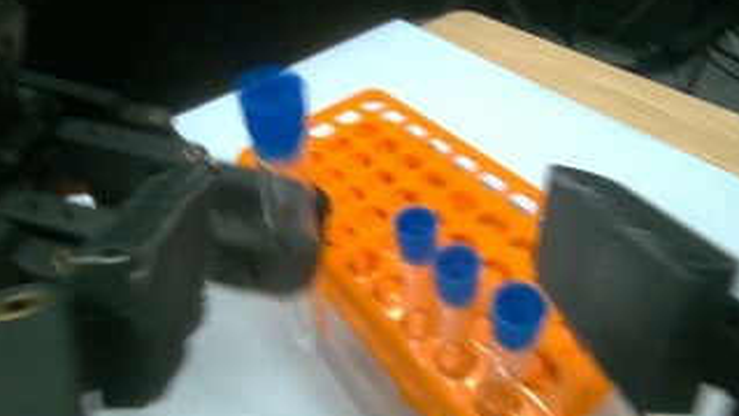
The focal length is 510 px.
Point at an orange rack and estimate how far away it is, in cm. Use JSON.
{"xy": [389, 163], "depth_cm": 31.6}
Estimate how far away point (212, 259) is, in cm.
14.5
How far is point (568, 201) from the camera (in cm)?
8.7
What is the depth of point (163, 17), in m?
1.034
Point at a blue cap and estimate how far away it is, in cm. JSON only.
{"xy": [519, 312], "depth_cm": 14.8}
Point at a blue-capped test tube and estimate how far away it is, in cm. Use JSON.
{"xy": [417, 221], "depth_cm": 18.4}
